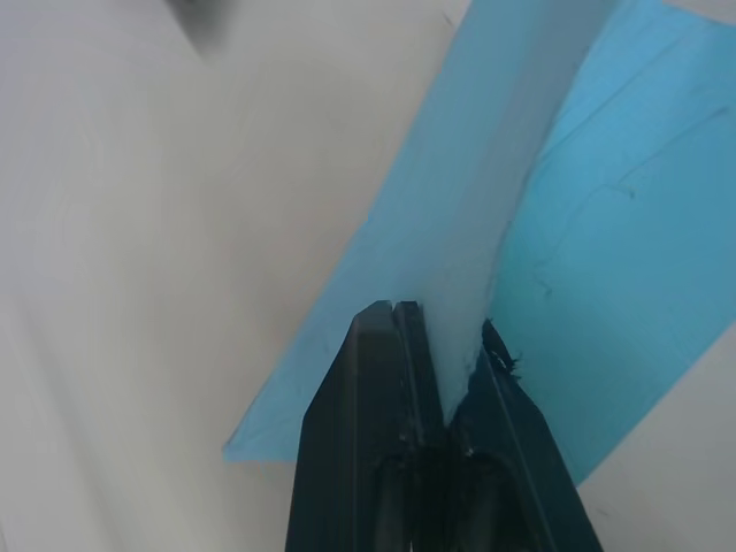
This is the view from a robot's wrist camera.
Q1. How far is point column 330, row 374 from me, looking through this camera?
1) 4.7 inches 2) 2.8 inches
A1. 2

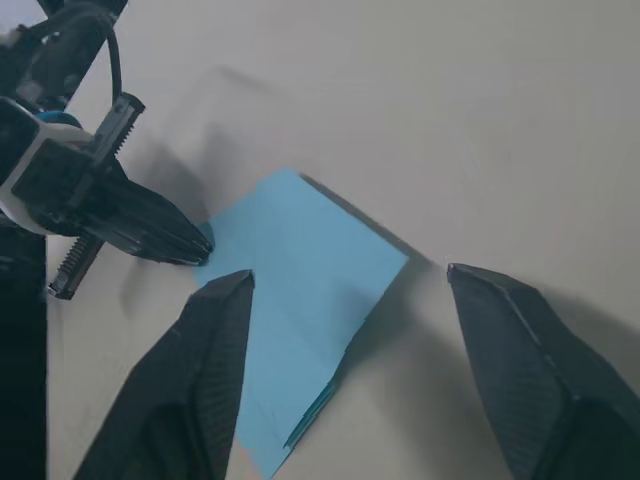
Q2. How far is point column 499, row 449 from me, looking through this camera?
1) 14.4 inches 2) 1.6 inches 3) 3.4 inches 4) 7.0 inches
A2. 3

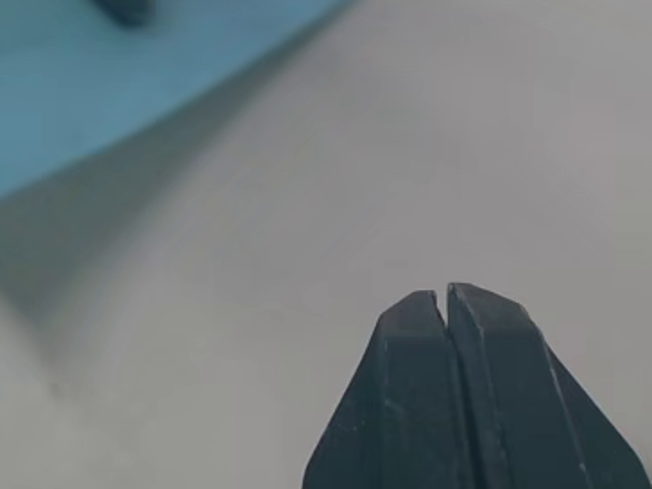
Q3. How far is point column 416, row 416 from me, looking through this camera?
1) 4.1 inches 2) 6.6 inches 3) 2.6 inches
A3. 3

